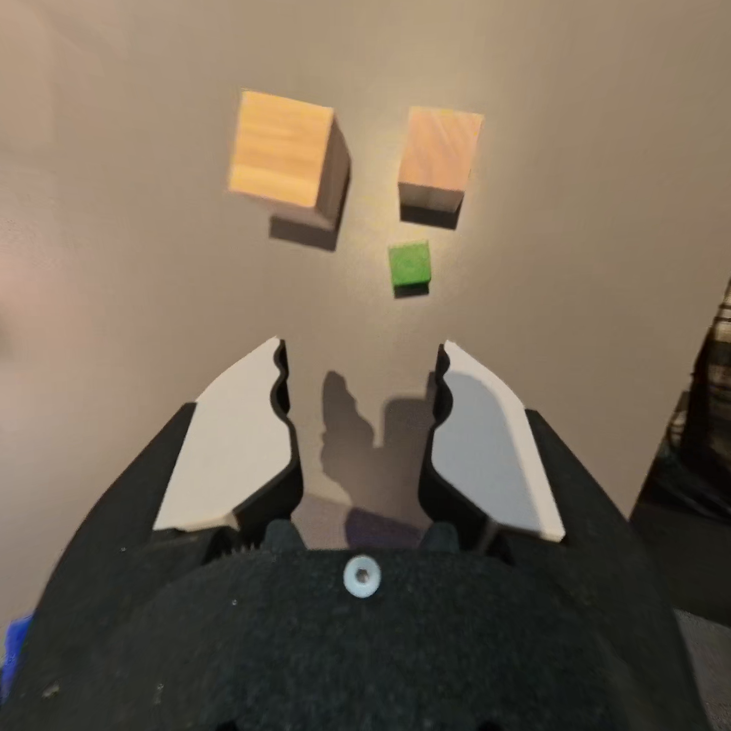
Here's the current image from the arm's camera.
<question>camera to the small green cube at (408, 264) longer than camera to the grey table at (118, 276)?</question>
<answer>nope</answer>
